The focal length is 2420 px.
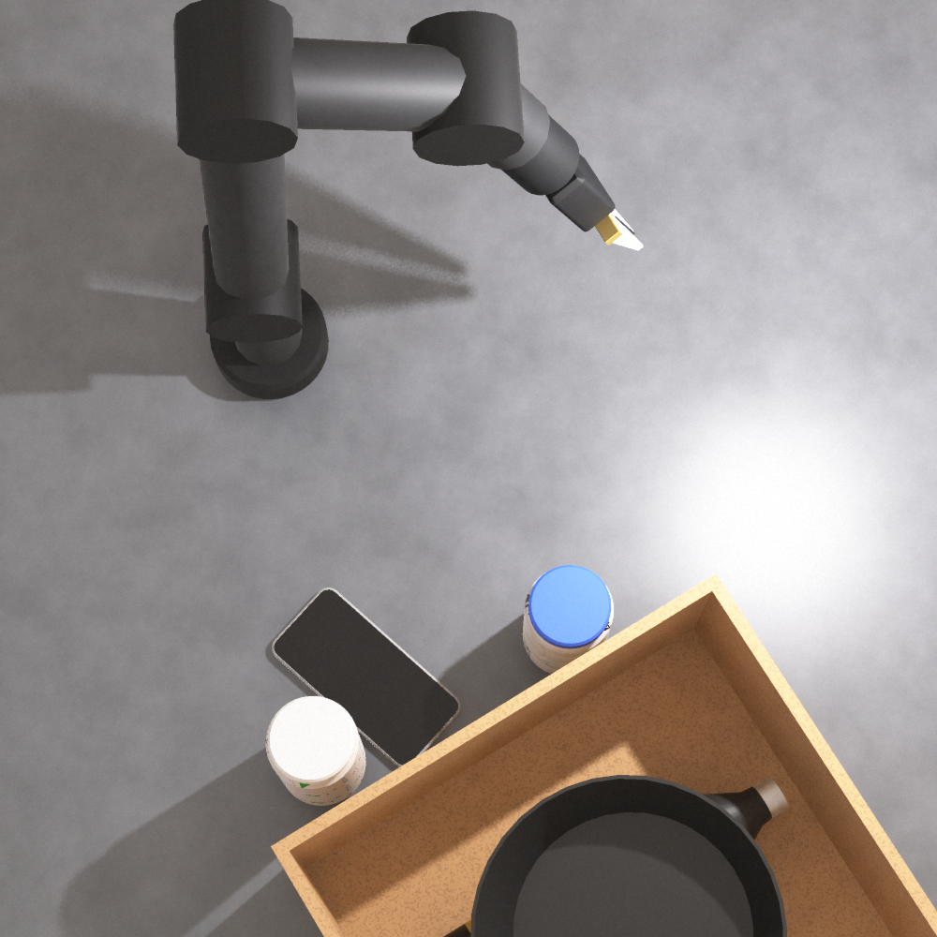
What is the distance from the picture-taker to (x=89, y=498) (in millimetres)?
2064

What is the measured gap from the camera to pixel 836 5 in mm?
2170

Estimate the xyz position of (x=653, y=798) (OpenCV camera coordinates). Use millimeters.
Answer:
(142, 254, 1860)

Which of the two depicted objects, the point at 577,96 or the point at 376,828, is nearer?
the point at 376,828

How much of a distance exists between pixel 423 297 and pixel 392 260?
44mm

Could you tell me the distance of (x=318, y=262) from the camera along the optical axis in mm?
2114

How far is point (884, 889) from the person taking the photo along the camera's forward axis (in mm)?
1894

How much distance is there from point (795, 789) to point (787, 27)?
2.233 feet

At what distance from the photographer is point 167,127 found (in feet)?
7.04

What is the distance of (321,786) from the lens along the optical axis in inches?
73.78

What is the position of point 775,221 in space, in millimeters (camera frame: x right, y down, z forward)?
(269, -216, 2121)

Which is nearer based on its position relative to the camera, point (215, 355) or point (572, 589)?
point (572, 589)

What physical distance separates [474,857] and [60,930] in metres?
0.34

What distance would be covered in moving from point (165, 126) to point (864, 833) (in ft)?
2.85

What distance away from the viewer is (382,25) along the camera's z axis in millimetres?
2168

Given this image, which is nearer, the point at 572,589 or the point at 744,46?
the point at 572,589

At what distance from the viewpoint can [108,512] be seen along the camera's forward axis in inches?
81.15
